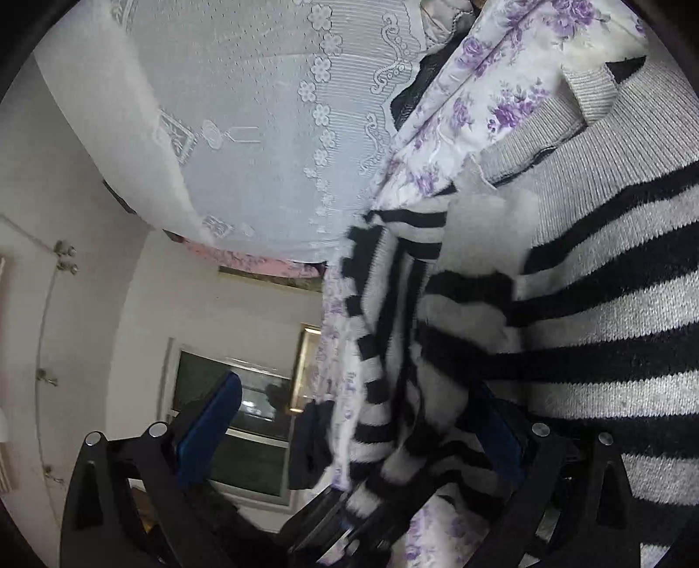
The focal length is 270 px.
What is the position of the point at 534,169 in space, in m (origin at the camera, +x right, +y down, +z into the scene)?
(0.116, -0.081, 0.127)

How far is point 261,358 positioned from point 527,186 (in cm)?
190.6

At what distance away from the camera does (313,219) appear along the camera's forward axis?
0.811 meters

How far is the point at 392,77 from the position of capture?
0.330 meters

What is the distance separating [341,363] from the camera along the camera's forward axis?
0.699m

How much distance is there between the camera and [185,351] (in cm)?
171.8

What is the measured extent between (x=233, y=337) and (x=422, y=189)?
1815 millimetres

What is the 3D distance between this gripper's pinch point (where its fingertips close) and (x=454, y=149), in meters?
0.220

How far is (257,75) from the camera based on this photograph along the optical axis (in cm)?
34.1

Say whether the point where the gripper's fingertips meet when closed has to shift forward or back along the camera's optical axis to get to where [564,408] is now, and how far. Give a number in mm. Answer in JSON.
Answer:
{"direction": "back", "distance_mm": 41}

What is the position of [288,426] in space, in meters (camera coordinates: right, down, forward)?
(-0.471, 0.967, 1.795)

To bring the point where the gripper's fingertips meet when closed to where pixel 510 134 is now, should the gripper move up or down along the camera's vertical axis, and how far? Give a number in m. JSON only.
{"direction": "up", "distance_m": 0.151}

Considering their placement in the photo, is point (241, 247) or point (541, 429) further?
point (241, 247)

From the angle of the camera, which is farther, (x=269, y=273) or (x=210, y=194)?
(x=269, y=273)

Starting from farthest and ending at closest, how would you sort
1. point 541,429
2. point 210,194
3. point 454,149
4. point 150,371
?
1. point 150,371
2. point 210,194
3. point 454,149
4. point 541,429

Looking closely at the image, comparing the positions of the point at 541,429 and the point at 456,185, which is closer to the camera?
the point at 541,429

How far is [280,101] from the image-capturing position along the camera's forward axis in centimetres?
40.6

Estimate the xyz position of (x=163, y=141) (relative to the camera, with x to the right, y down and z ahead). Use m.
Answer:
(-0.508, -0.417, 0.498)

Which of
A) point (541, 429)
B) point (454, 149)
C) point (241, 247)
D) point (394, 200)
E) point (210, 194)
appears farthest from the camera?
point (241, 247)

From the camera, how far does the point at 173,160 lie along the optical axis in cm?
57.1

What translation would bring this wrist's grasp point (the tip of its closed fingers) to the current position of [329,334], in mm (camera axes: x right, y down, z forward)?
(-84, 103, 847)

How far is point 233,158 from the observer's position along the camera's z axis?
56.8cm

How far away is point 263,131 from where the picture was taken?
48.3 cm

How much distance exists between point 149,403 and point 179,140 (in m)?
2.003

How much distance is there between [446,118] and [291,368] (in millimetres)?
1839

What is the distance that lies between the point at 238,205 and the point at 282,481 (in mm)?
1967

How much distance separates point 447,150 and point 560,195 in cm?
15.6
